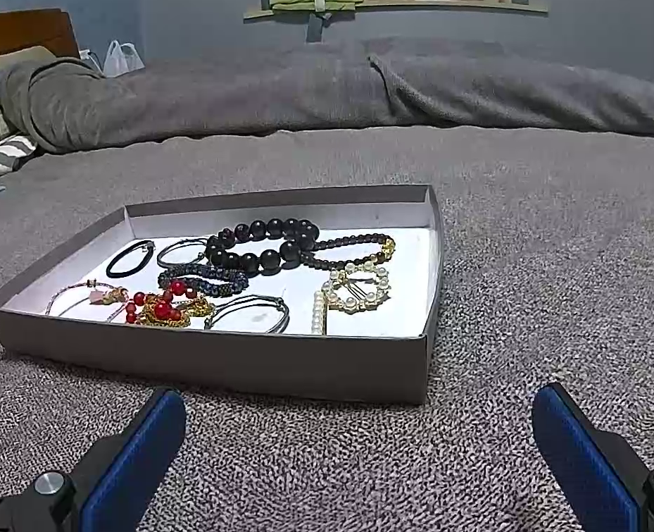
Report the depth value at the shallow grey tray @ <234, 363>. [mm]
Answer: about 185 millimetres
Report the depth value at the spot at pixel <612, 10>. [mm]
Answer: about 1682 millimetres
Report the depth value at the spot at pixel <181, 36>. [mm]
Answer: about 2166 millimetres
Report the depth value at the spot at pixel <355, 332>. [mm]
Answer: about 227 millimetres
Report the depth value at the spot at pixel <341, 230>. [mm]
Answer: about 347 millimetres
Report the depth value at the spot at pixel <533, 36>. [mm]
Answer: about 1892 millimetres
